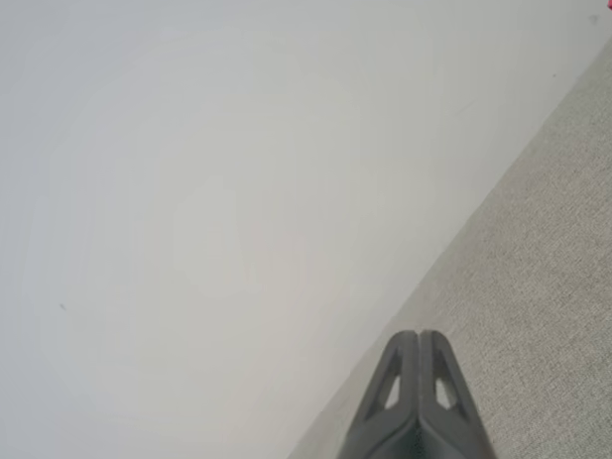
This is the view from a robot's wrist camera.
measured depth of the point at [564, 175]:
276 millimeters
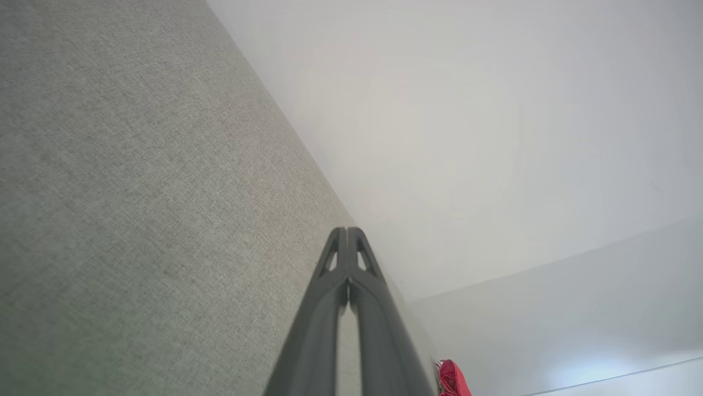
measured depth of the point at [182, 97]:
221 millimeters
